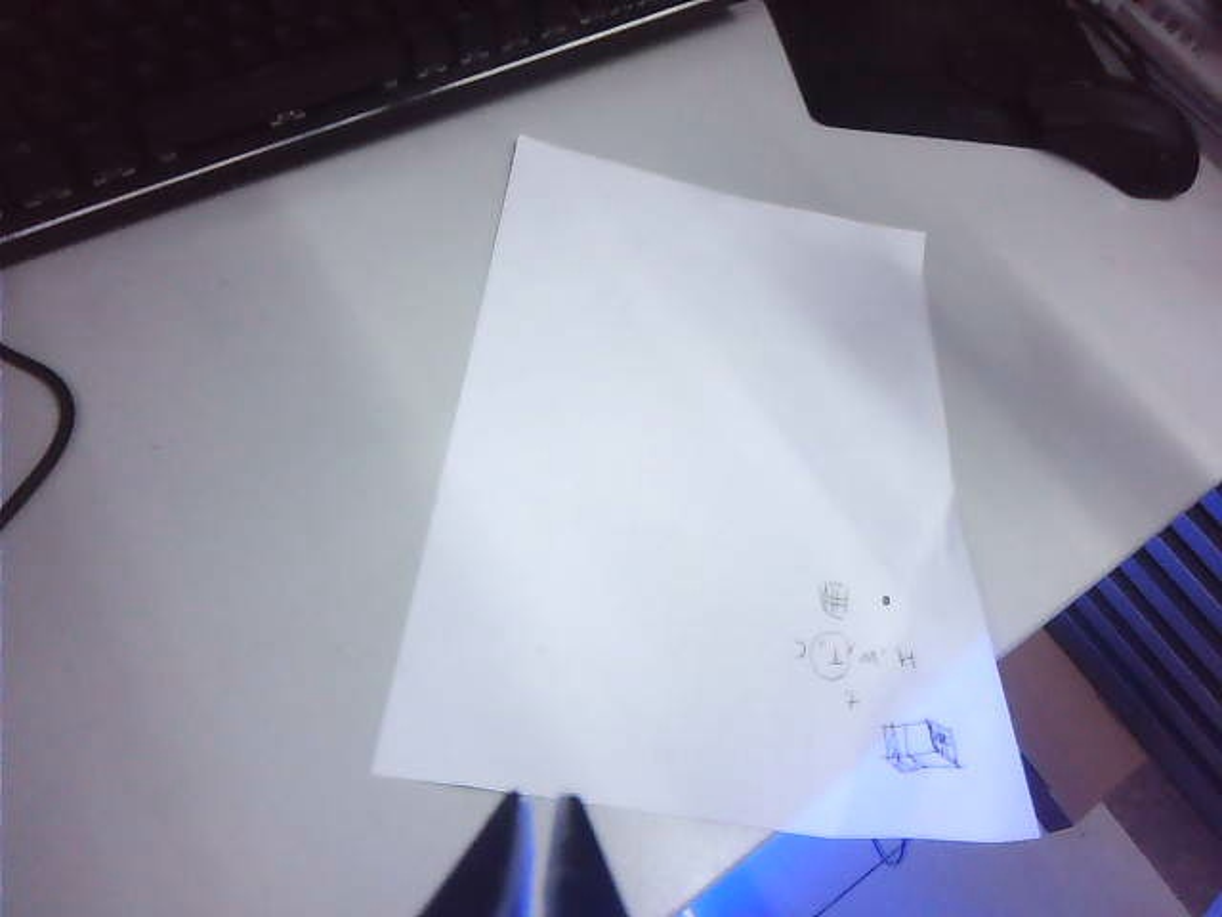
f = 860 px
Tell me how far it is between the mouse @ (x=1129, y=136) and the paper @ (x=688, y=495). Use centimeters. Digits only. 37.7
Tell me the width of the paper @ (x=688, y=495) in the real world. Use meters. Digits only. 0.212
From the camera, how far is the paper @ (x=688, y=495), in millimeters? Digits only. 335
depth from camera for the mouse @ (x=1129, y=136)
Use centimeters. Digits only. 50.6
